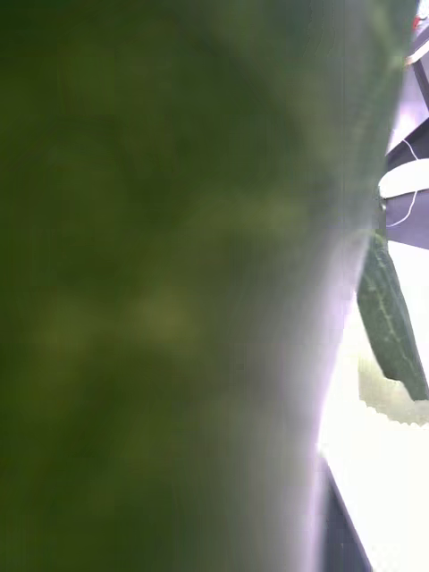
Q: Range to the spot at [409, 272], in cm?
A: 56.6 centimeters.
